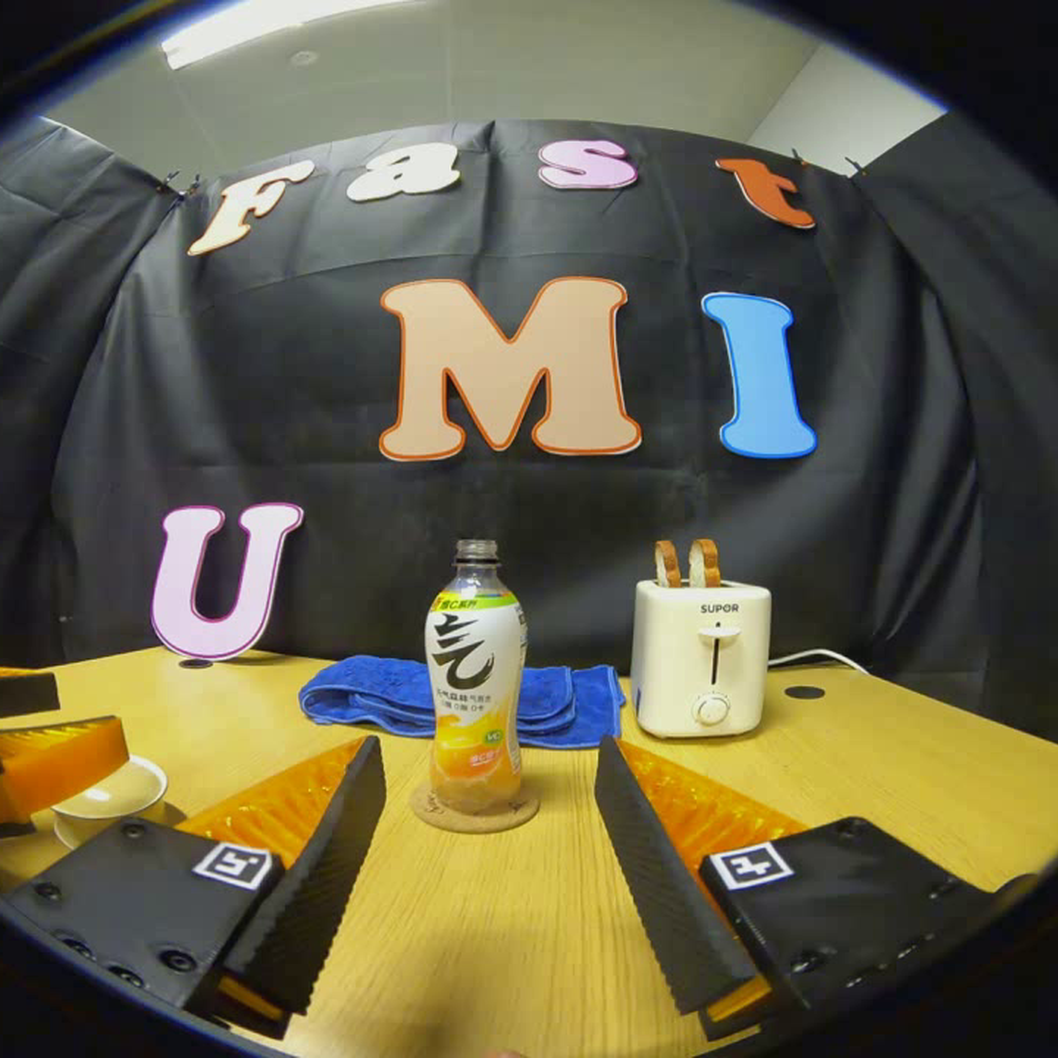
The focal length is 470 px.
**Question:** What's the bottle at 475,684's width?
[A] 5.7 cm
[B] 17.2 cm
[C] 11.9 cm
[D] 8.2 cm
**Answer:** A

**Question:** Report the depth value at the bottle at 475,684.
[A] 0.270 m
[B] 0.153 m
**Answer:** A

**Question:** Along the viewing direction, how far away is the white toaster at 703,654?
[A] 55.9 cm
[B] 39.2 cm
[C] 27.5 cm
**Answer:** B

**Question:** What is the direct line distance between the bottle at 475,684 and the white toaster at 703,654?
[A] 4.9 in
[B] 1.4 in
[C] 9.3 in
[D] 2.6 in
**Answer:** C

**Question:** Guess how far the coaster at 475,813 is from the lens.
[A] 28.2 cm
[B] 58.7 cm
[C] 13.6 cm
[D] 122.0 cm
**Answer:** A

